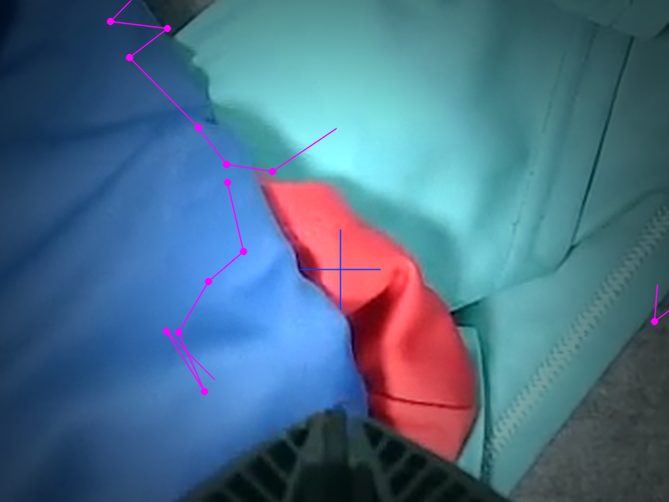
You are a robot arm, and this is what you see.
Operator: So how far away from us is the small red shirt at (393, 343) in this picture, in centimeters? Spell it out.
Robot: twenty-two centimetres
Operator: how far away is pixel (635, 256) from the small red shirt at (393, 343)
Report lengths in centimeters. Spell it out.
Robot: seven centimetres
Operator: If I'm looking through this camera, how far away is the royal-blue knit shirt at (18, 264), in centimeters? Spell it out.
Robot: twenty-two centimetres
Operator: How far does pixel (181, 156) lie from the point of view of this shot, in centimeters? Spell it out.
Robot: twenty-two centimetres
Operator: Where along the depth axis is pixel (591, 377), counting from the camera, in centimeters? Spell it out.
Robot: twenty-four centimetres
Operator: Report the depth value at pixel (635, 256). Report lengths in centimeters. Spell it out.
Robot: twenty-four centimetres
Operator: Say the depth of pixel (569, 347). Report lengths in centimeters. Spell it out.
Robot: twenty-four centimetres
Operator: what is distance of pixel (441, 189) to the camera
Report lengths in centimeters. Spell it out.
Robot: twenty-four centimetres
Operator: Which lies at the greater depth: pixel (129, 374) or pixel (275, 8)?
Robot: pixel (275, 8)
